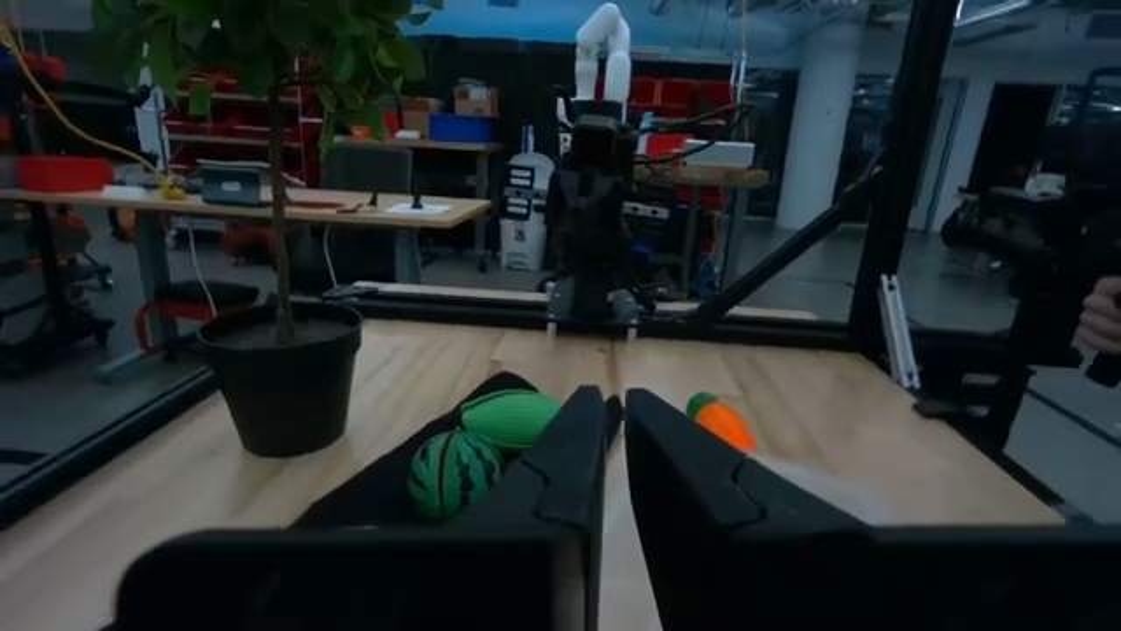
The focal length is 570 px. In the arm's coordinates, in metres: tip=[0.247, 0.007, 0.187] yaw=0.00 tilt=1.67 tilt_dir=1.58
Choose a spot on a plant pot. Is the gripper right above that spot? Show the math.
Plant pot: pixel (282, 382)
Spot straight below the gripper: below the image
Error right in the image ≈ -0.218 m
Error up in the image ≈ 0.304 m
Image right, in the arm's axes = (cos(yaw), sin(yaw)) = (cos(0.00), sin(0.00)) = (1.000, 0.000)
Image up, in the arm's axes = (-sin(yaw), cos(yaw)) = (0.000, 1.000)
Move = error right × image right + error up × image up = -0.218 × (1.000, 0.000) + 0.304 × (0.000, 1.000) = (-0.218, 0.304) m
New position = tip + move = (0.247, 0.007) + (-0.218, 0.304) = (0.029, 0.311) m
Distance to move = √((-0.218)² + 0.304²) = 0.374 m
Lined up (within 0.02 m)? 0.374 ≥ 0.02, so no
